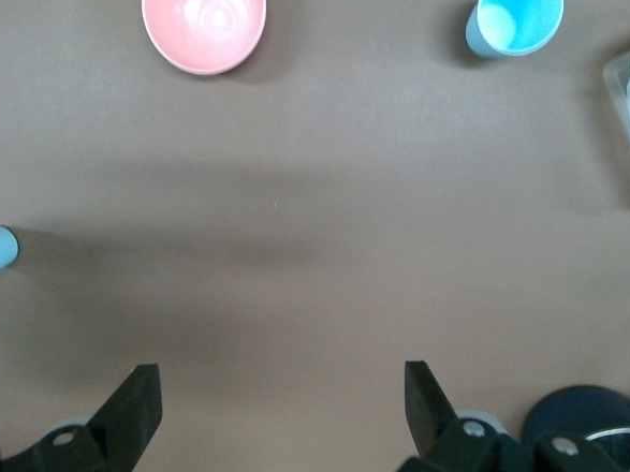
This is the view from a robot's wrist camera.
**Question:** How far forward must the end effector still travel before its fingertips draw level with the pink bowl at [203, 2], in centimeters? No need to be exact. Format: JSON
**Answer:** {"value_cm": 34}

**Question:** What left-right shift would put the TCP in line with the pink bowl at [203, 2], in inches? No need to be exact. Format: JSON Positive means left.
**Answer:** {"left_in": 4}

